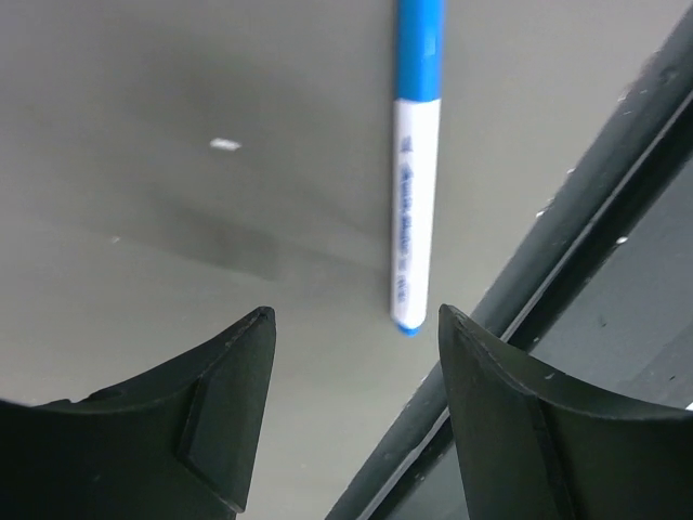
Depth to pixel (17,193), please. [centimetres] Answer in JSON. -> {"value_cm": 13.2}
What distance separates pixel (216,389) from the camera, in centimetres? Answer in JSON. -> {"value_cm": 9.0}
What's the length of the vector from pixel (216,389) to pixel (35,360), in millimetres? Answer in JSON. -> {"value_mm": 125}
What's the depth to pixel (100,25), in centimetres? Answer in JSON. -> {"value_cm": 11.2}
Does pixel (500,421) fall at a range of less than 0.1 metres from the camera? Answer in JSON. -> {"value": true}
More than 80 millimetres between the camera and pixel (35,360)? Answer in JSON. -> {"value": true}
